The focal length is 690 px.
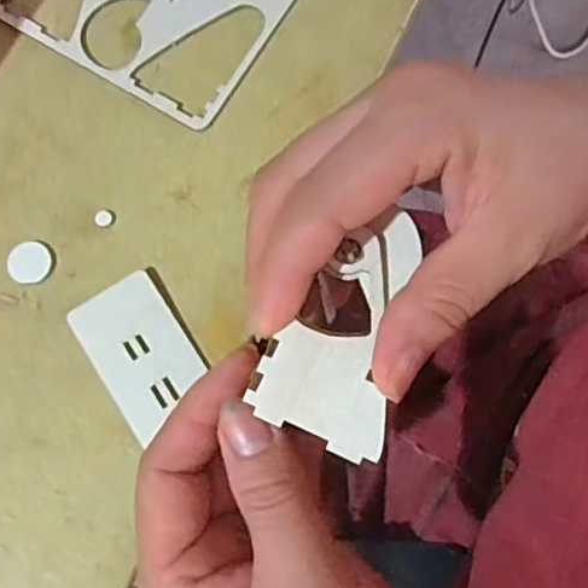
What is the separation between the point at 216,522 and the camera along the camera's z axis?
23.3 cm

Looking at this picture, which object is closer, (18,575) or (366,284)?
(366,284)

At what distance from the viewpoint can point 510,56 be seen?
1188 mm

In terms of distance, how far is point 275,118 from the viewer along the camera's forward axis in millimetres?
366

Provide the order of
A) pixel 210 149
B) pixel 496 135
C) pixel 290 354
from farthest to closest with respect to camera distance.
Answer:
pixel 210 149 → pixel 290 354 → pixel 496 135

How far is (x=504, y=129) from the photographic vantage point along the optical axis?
0.665ft

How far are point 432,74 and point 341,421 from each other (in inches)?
4.27

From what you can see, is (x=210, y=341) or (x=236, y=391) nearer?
(x=236, y=391)

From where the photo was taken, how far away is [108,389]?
33.5 centimetres

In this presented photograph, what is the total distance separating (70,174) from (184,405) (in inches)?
7.35

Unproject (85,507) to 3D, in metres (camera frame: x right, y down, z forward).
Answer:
(-0.099, 0.101, 0.326)

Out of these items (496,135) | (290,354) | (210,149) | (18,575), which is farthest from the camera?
(210,149)

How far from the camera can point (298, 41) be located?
0.381 metres

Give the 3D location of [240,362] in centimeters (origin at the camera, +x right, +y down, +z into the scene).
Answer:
(-1.8, 2.3, 22.9)

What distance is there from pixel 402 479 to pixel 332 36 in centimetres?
27.1

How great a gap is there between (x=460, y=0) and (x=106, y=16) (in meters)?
1.017

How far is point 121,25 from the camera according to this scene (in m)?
0.385

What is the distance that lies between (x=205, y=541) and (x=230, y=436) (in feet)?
0.118

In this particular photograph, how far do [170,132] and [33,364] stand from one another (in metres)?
0.139

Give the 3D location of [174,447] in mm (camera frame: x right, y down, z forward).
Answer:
(-39, 50, 225)

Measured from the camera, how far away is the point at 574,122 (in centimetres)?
21.2

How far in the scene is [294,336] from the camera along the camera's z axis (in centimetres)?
22.5

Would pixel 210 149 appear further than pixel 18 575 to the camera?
Yes
